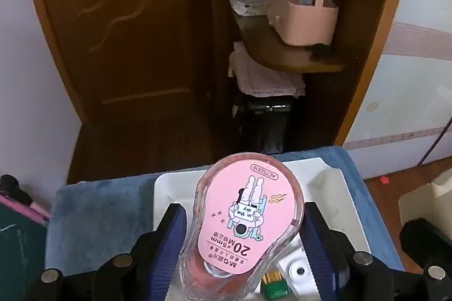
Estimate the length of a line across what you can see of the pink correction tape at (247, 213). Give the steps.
Real size ≈ 4.1 cm
Opposite edges: (192, 220), (289, 242)
Apparent size = √((289 - 192)² + (242 - 220)²) = 99 px
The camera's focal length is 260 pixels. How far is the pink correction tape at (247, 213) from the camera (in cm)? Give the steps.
Distance from the camera = focal length × real size / apparent size = 260 × 4.1 / 99 = 10.8 cm
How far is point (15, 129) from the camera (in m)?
0.74
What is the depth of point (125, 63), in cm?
118.7
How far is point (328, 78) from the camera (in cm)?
85.9
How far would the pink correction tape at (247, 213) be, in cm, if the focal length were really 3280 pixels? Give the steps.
Distance from the camera = focal length × real size / apparent size = 3280 × 4.1 / 99 = 135.8 cm
